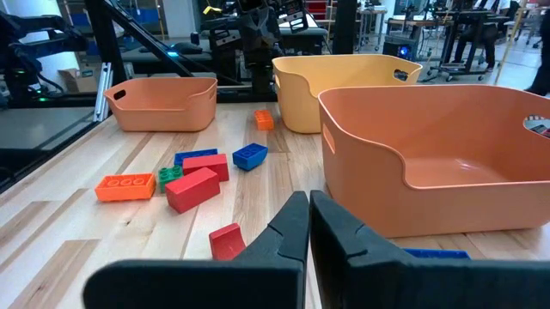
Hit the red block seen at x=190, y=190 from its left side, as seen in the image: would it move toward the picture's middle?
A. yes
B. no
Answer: A
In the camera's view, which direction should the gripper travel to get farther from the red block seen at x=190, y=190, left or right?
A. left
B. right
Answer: B
